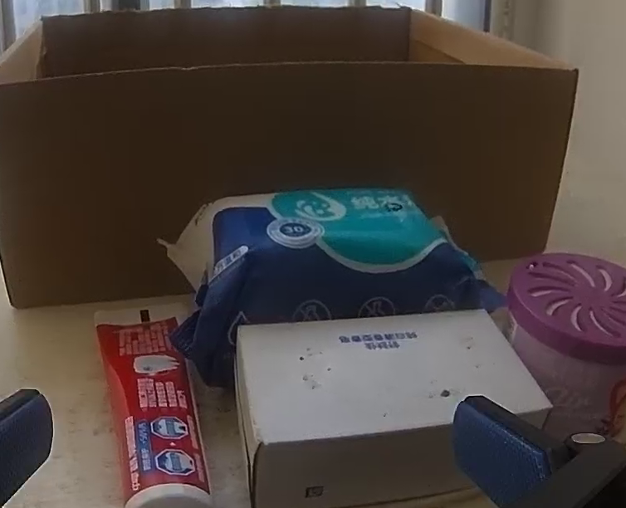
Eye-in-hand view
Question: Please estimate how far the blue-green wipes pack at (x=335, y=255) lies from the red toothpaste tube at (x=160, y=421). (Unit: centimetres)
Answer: 6.9

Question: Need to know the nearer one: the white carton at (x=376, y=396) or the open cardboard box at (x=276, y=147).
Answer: white carton

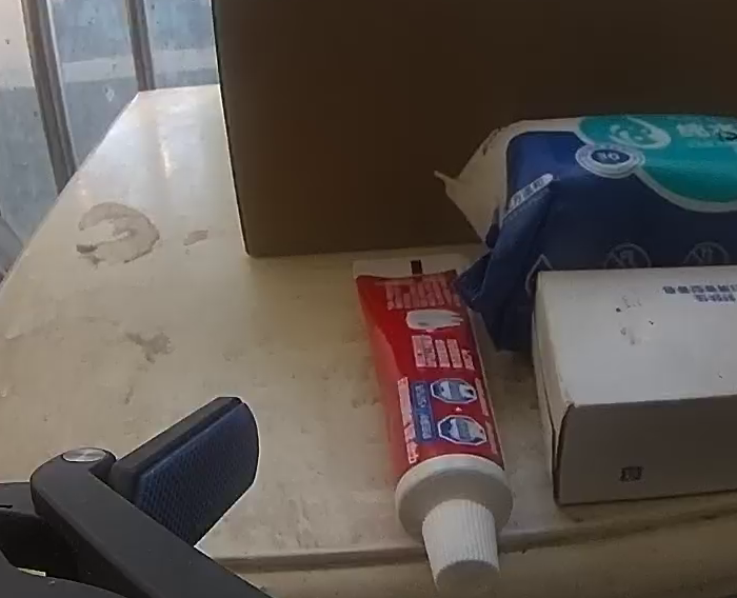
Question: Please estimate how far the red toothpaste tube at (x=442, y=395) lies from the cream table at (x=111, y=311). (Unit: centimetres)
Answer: 13.7

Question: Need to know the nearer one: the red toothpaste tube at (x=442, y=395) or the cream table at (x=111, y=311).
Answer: red toothpaste tube

